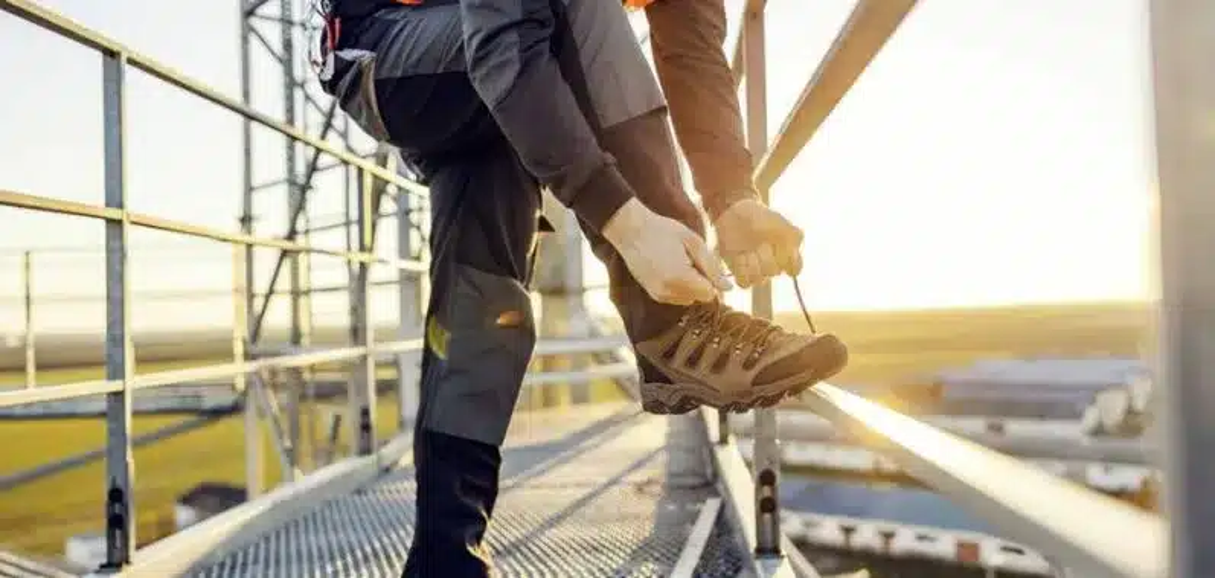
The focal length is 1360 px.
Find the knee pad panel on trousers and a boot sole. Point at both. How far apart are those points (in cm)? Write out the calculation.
Knee pad panel on trousers: at (479, 356), depth: about 214.7 cm
Boot sole: at (744, 400), depth: about 181.6 cm
Gap across the image: about 38.8 cm
Depth gap = 214.7 - 181.6 = 33.1 cm
Distance = sqrt(gap across the image^2 + depth gap^2) = sqrt(38.8^2 + 33.1^2) = 51.0 cm
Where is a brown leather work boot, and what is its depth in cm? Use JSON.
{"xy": [734, 362], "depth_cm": 181.9}
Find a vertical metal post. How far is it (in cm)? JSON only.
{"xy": [363, 330], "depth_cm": 449.9}
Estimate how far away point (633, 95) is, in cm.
190.0
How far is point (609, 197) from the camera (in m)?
1.709
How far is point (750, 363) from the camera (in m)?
1.809
